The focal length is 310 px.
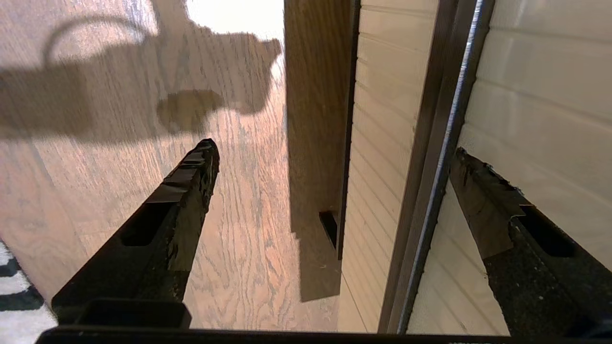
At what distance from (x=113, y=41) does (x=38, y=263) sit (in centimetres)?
34.1

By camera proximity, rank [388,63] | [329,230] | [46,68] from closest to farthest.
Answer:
[388,63]
[46,68]
[329,230]

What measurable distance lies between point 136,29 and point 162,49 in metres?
0.031

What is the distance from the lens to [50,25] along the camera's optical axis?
0.312m

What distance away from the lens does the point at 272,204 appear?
489 mm

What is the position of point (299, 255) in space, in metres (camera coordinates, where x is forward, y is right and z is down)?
(0.558, -0.014, 0.152)

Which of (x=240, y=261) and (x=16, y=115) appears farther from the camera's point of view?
(x=240, y=261)

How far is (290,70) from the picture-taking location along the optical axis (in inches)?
15.58

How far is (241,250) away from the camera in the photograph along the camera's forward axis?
0.518 metres

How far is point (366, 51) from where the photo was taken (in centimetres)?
26.3

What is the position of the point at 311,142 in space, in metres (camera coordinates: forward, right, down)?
(0.454, 0.006, -0.044)

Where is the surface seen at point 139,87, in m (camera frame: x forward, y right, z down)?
(0.360, -0.198, -0.099)

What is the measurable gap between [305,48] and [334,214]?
0.268 m

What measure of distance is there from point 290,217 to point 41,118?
1.142 feet

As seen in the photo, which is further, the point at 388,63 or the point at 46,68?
the point at 46,68

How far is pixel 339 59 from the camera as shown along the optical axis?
0.405 m

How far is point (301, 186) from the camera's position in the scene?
19.13 inches

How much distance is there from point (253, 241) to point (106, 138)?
0.861ft

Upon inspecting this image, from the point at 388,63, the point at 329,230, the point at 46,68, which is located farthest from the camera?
the point at 329,230

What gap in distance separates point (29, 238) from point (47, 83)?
225 millimetres

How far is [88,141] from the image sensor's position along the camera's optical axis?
375 mm

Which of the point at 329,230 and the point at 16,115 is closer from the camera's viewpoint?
the point at 16,115

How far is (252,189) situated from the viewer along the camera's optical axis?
466mm
